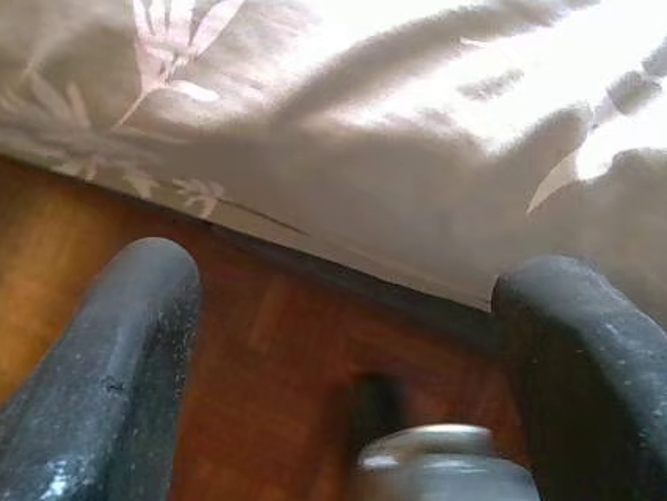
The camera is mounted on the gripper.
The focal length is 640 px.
Operator: Need depth of the spot at <474, 248> from the camera.
Robot: about 0.275 m
Operator: Give me the range from the camera to the spot at <68, 21>.
Robot: about 0.242 m
Operator: What's the range from the camera to the spot at <364, 99>?
Robot: about 0.235 m
Operator: What's the distance to the spot at <441, 120> from the camera position?
Robot: about 0.233 m
Operator: What's the camera depth reading for the spot at <266, 52>?
Robot: about 0.235 m
Operator: What depth does the camera see the spot at <419, 278> at?
Robot: about 0.324 m
Operator: Using depth, how far is the spot at <474, 248> from the spot at <441, 120>?
Robot: about 0.066 m
Operator: Are the camera and the spot at <465, 60> separated by more than 0.1 m? Write 1 for yes and 0 for no.
Robot: 1
